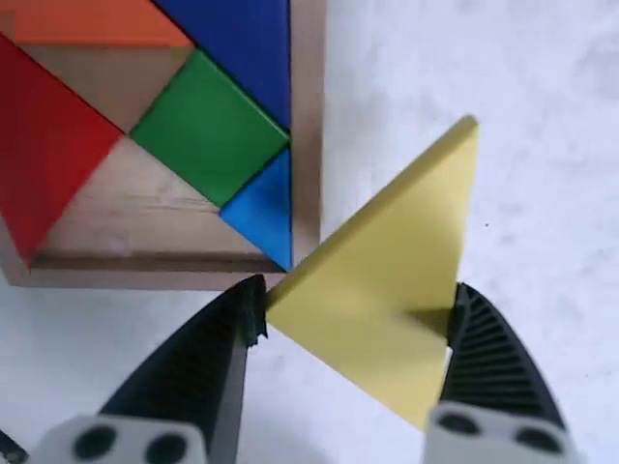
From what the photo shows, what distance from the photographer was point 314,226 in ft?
0.484

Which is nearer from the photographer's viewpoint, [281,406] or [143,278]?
[143,278]

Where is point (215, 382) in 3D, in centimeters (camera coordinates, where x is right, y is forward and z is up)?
(-2.1, 8.7, -3.0)

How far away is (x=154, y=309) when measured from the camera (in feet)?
0.592

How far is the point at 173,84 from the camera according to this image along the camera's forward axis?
119 mm

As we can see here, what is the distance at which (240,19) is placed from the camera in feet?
0.361

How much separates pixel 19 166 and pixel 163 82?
0.058m

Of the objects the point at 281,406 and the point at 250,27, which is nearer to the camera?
the point at 250,27

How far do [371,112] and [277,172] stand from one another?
34mm

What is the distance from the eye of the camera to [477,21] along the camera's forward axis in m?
0.119

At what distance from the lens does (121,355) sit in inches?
7.71

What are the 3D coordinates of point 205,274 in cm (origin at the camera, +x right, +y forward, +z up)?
(-4.2, 16.0, -1.5)

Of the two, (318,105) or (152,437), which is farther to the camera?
(318,105)

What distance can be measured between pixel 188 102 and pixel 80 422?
8.4cm

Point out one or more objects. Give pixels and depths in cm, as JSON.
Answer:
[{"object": "small blue triangle", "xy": [264, 208], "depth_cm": 14.1}, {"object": "yellow triangle", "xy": [397, 279], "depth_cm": 11.3}, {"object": "red triangle", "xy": [48, 156], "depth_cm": 13.6}, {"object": "green square", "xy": [208, 131], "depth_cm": 12.7}]

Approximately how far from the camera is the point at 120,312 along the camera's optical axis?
18.2cm

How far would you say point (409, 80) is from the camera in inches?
5.05

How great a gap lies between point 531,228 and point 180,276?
128 millimetres
